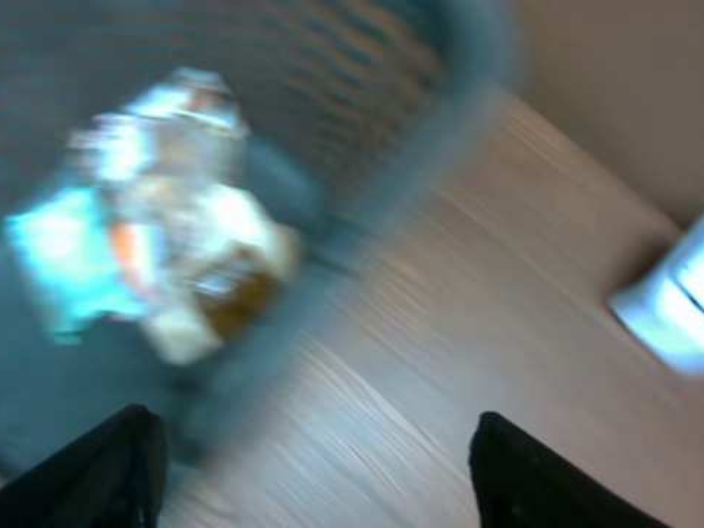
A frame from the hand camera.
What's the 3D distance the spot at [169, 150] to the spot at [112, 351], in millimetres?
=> 179 mm
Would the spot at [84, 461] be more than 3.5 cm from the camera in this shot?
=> yes
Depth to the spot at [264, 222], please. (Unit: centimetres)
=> 40 cm
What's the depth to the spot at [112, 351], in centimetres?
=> 39 cm
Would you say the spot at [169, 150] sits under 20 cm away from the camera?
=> no
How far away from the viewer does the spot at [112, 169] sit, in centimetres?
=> 40 cm
